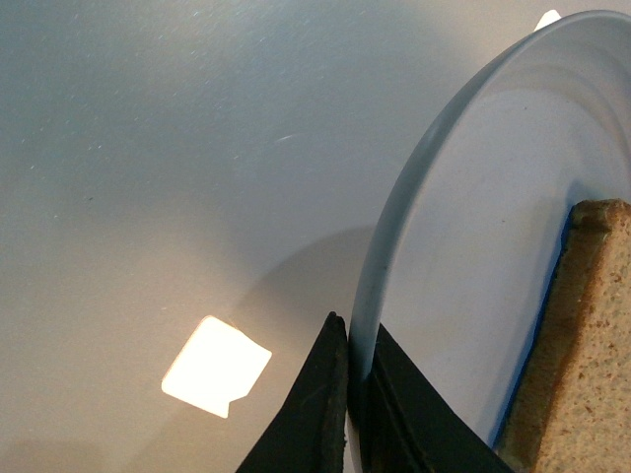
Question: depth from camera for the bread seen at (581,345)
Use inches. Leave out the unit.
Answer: 5.4

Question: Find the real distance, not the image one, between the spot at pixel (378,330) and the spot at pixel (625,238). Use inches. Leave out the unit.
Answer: 4.9

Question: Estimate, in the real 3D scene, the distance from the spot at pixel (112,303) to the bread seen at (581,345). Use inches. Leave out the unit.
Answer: 7.3

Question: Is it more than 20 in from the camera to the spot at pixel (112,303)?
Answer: no

